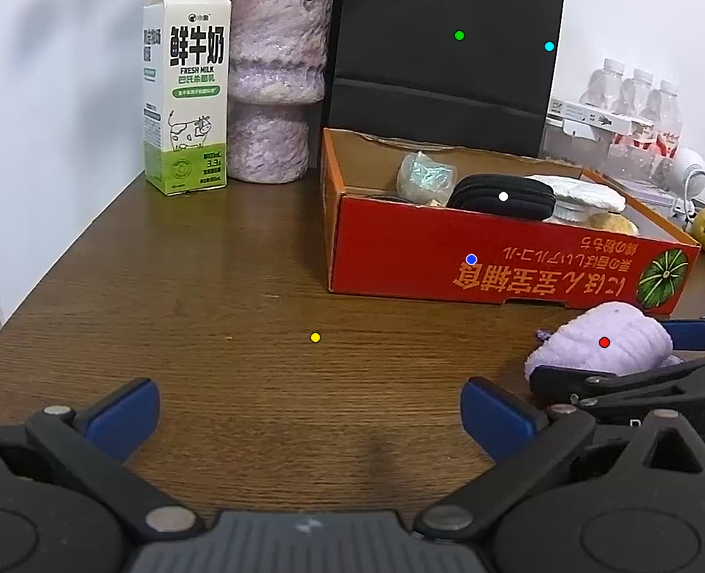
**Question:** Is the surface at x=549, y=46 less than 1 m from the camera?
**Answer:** yes

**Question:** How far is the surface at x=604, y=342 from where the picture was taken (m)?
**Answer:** ~0.222 m

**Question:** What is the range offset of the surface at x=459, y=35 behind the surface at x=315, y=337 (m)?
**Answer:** ~0.175 m

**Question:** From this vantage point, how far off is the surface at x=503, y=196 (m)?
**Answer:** ~0.290 m

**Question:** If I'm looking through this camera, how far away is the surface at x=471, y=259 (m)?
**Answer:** ~0.319 m

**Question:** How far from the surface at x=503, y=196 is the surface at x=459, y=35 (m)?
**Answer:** ~0.272 m

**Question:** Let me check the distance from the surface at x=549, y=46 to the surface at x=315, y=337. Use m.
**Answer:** ~0.430 m

